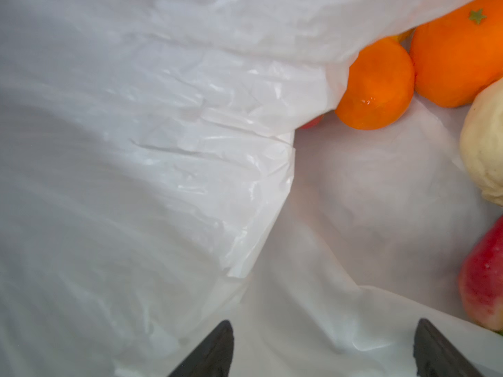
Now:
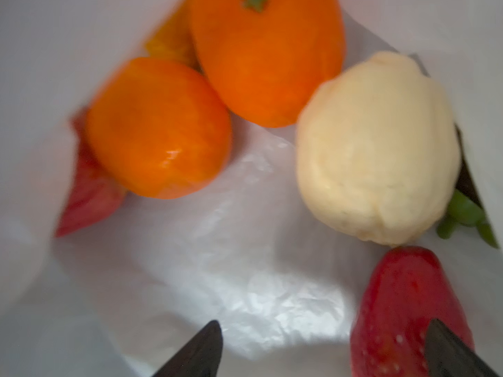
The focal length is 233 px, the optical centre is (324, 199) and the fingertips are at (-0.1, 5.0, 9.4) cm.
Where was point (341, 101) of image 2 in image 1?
out of view
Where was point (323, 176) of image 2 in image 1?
[500, 125]
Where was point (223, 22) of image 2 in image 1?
[453, 23]
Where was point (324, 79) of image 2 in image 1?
out of view
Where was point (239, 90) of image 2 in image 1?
[448, 65]
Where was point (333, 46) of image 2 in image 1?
out of view
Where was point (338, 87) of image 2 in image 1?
out of view
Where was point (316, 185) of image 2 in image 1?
[489, 133]
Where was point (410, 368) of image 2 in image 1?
out of view
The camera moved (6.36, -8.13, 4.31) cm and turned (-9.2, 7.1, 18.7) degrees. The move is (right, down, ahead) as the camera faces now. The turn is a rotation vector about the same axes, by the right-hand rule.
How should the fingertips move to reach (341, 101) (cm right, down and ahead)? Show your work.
Same point in image 1: out of view, so can't triangulate
Depth ≈ 9.0 cm
Right of the camera ≈ 0.6 cm
Down from the camera ≈ -3.6 cm
From the fingertips = (right, down, depth) − fingertips = (0.6, -3.6, 9.0) − (-0.1, 5.0, 9.4) = (0.7, -8.6, -0.4) cm
Between the fingers? no
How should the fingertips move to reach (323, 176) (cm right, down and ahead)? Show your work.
Same point in image 1: (500, 125)
Lens distortion: small
With the camera's turn undone = (500, 125) rotated by (9.2, -7.1, -18.7) degrees = (433, 39)
Shift in y = 39 − 176 = -137 px
Pixels from centre = 39 − 199 = -160 px
Depth = (focal length × move down − pixels from centre × move ahead) ÷ shift = (233 × (-8.13) − (-160) × 4.31) ÷ (-137) = (-1894.29 − (-689.6)) ÷ (-137) = -1204.69 ÷ (-137) = 8.8 cm
Right of the camera = (x − centre x) × depth ÷ focal length = (323 − 324) × 8.8 ÷ 233 = 0.0 cm
Down from the camera = (y − centre y) × depth ÷ focal length = (176 − 199) × 8.8 ÷ 233 = -0.9 cm
From the fingertips = (right, down, depth) − fingertips = (0.0, -0.9, 8.8) − (-0.1, 5.0, 9.4) = (0.1, -5.9, -0.6) cm
Between the fingers? no
